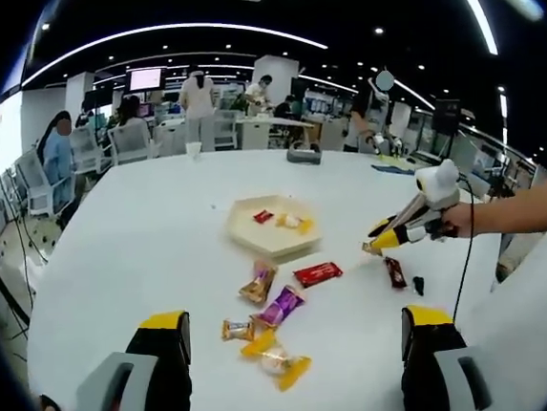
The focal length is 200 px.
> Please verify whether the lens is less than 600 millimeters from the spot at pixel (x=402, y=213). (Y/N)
Y
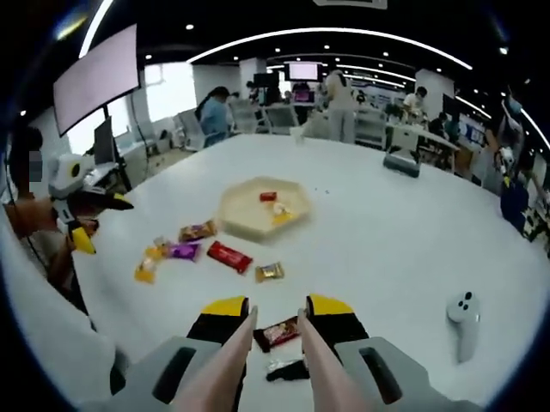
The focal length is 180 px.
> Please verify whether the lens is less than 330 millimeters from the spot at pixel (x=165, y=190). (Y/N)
N
